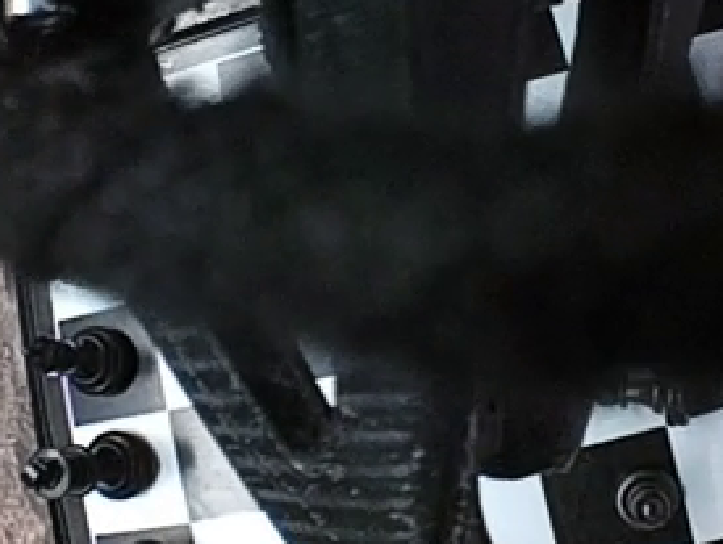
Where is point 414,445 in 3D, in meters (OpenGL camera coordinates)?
(0.005, -0.016, -0.080)

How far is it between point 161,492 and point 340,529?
6.52 inches

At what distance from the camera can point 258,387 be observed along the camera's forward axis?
89 mm

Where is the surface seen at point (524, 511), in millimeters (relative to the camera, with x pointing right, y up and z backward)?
(39, -60, -217)

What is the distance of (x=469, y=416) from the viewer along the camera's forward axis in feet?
0.26

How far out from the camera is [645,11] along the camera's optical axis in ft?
0.31

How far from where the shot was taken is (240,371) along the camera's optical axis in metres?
0.09

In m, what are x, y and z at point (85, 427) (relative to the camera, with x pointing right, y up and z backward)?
(-0.079, -0.046, -0.251)

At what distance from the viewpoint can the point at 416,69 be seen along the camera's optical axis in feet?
0.20

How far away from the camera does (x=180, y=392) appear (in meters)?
0.24

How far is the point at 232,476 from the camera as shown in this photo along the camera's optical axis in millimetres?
238

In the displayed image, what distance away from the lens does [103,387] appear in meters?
0.24

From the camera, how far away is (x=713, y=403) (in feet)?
0.68
